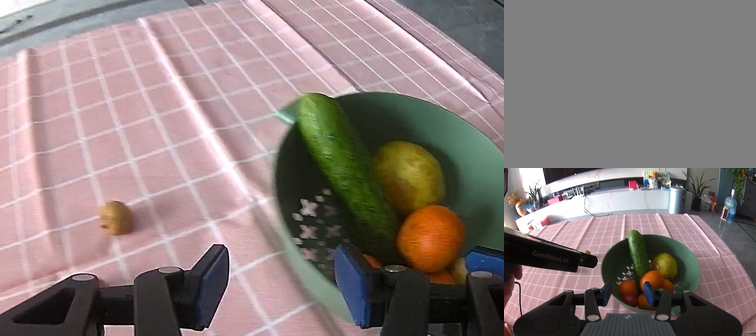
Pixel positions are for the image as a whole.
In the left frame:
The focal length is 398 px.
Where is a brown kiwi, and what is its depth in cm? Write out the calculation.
Pixel: (116, 216)
Edges: (113, 200), (119, 236)
Apparent size = √((119 - 113)² + (236 - 200)²) = 36 px
True size ≈ 2.7 cm
Depth = focal length · true size / apparent size = 398 · 2.7 / 36 = 29.9 cm
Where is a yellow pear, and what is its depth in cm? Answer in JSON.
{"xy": [408, 176], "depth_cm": 28.9}
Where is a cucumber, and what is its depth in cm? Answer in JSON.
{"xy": [344, 171], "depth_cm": 26.2}
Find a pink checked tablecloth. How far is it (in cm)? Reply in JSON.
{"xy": [67, 101], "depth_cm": 38.1}
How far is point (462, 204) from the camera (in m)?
0.319
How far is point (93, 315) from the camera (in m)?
0.079
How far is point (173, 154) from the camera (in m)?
0.349
